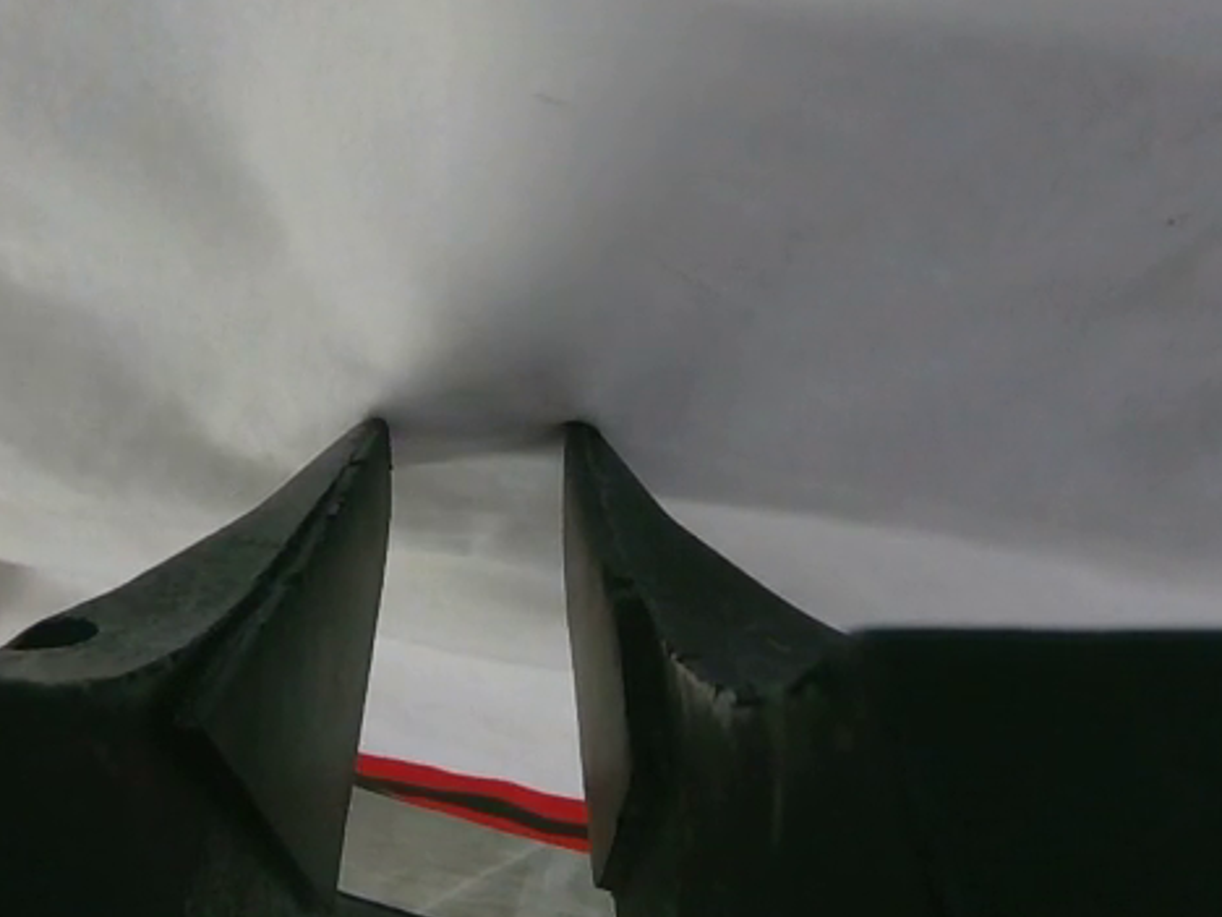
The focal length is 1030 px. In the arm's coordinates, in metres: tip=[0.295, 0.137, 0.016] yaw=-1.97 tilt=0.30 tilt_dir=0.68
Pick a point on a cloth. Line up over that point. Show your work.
Cloth: pixel (171, 90)
Going straight down, the gripper lands at: (478, 434)
Gap right in the picture ≈ -0.037 m
Gap up in the picture ≈ 0.052 m
Picture right, in the arm's axes = (cos(yaw), sin(yaw)) = (cos(-1.97), sin(-1.97)) = (-0.389, -0.921)
Picture up, in the arm's axes = (-sin(yaw), cos(yaw)) = (0.921, -0.389)
Move = gap right * picture right + gap up * picture up = -0.037 * (-0.389, -0.921) + 0.052 * (0.921, -0.389) = (0.062, 0.014) m
New position = tip + move = (0.295, 0.137) + (0.062, 0.014) = (0.357, 0.151) m
Length of the move = sqrt(0.062^2 + 0.014^2) = 0.064 m
Lined up before moving (within 0.02 m)? 0.064 >= 0.02, so no
